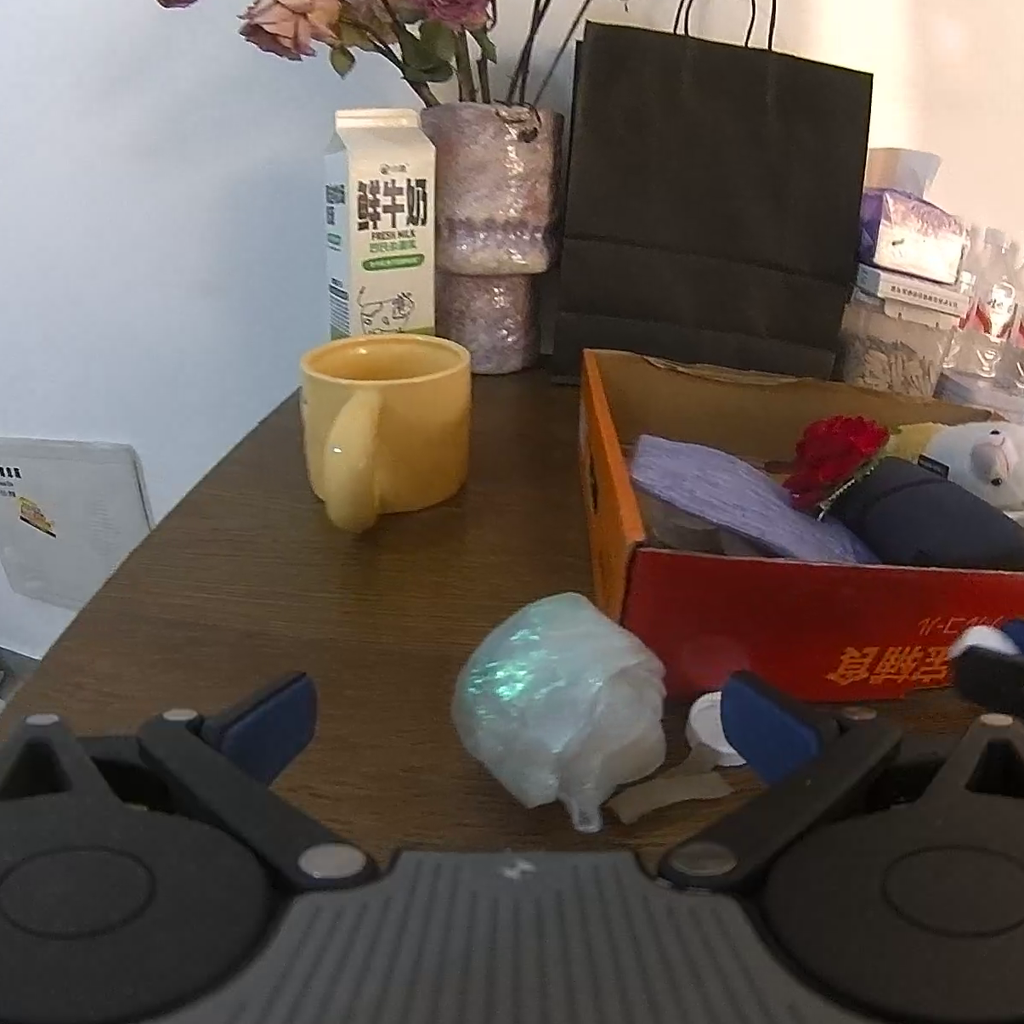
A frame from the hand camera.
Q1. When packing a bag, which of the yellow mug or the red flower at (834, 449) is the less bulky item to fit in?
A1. the red flower

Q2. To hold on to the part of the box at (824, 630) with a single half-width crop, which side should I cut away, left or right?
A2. left

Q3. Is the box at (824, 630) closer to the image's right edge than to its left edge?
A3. yes

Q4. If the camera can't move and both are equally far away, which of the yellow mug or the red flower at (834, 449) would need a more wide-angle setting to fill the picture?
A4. the yellow mug

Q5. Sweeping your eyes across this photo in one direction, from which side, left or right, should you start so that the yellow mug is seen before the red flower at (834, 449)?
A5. left

